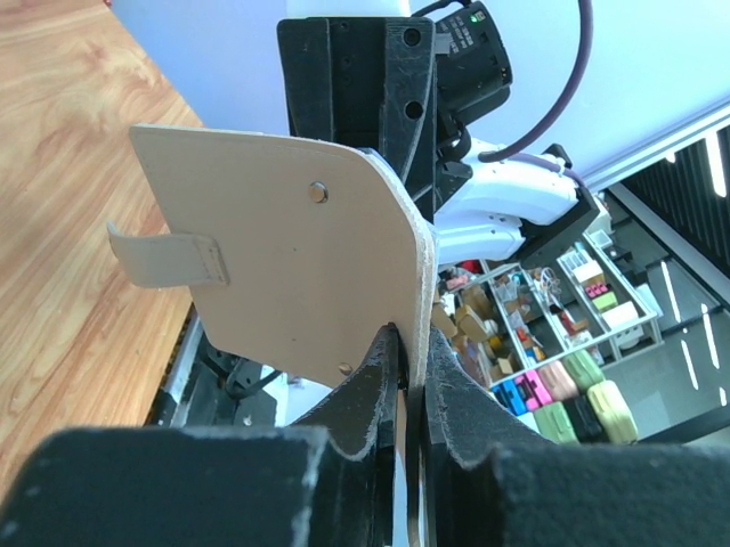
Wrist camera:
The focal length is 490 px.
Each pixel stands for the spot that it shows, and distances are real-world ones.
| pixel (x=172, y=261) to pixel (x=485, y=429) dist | 15.1 cm |
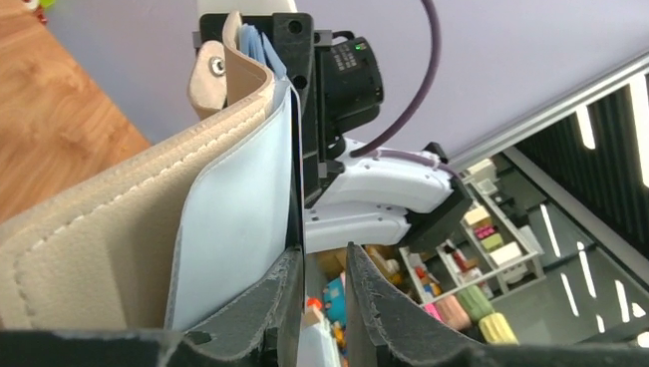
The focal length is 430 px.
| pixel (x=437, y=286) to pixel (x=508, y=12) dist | 406.7 cm |
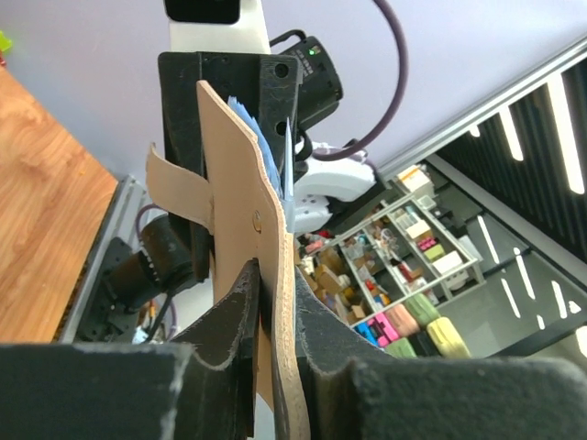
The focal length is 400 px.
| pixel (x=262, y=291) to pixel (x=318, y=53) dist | 23.8 cm |
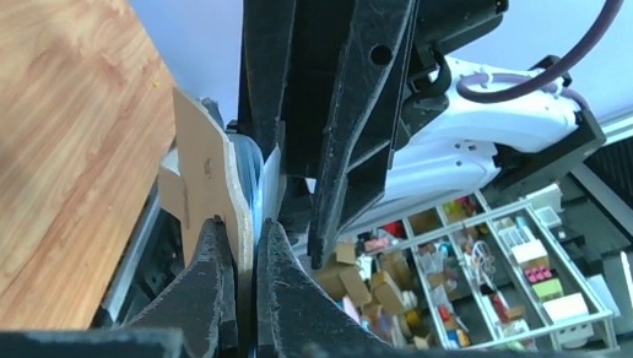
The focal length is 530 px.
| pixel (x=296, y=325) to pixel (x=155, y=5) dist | 72.8 cm |
